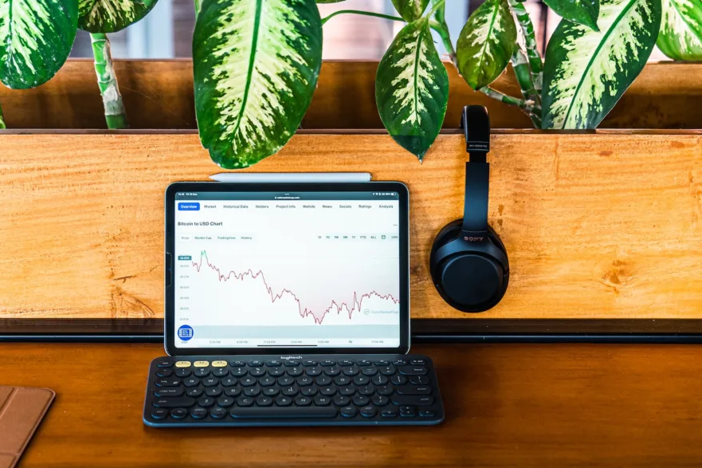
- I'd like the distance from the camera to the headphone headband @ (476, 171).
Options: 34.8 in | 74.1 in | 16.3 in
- 34.8 in
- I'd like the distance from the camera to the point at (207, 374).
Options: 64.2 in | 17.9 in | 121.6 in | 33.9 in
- 33.9 in
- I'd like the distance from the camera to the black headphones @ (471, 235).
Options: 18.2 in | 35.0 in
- 35.0 in
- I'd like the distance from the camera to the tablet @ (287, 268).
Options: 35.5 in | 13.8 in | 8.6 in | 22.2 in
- 35.5 in
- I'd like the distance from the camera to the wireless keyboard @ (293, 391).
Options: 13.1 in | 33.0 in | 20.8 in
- 33.0 in
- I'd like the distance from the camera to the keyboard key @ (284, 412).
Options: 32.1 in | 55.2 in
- 32.1 in
